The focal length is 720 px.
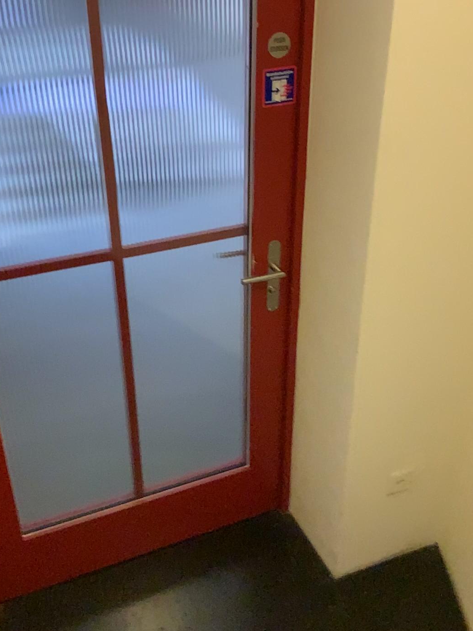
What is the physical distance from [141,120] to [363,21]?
1697 millimetres

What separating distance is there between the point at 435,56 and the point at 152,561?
5.80 feet

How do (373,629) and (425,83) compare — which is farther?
(373,629)

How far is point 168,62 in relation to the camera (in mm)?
2882

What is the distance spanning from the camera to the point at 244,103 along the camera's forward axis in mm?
2230

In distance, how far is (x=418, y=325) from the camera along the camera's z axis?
6.37 ft

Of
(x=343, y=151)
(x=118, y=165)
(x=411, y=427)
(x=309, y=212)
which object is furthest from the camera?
(x=118, y=165)

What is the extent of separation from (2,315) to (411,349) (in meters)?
2.40

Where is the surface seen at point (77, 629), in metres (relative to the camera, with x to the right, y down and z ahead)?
(-0.48, 0.94, 2.21)

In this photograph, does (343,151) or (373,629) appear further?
(373,629)

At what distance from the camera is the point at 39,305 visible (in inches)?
148

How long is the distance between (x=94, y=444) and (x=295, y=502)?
0.91 meters

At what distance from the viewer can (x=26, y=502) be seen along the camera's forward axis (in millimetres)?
2590

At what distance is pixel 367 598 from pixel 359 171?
1359mm

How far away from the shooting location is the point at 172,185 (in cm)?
324

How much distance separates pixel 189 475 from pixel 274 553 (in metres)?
0.38

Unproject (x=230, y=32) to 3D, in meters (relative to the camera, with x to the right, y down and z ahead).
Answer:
(-0.02, -1.05, 2.64)

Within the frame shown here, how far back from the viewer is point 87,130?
3519 mm

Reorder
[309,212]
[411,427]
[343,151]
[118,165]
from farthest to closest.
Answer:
[118,165] > [411,427] > [309,212] > [343,151]

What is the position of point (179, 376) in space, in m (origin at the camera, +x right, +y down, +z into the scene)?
(-0.26, 0.28, 3.28)

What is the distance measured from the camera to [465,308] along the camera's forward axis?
1.97m

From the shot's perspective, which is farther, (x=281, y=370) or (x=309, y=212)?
(x=281, y=370)

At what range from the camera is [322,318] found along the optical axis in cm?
199
